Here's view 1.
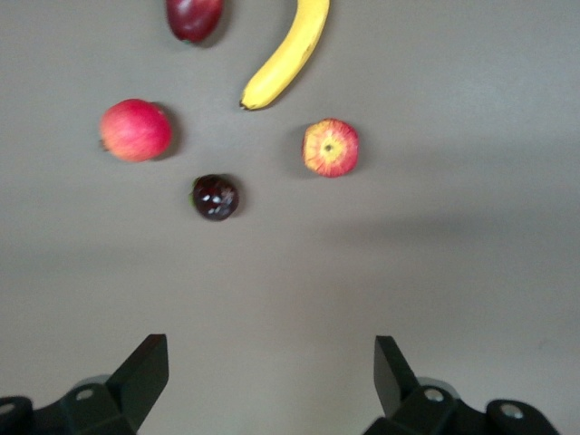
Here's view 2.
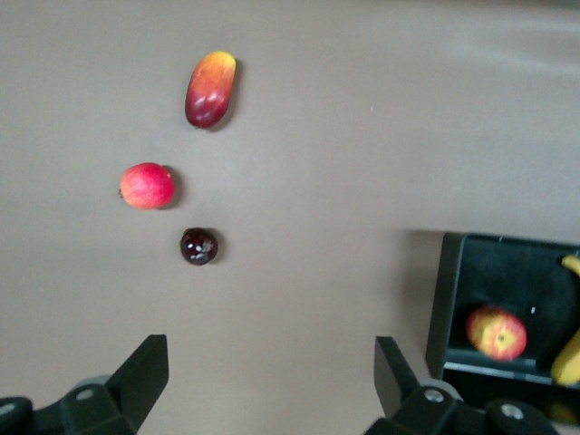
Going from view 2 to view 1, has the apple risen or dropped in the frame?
risen

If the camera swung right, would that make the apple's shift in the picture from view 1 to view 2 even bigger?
no

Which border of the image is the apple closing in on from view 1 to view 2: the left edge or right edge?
right edge

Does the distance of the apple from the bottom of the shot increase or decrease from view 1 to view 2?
decrease

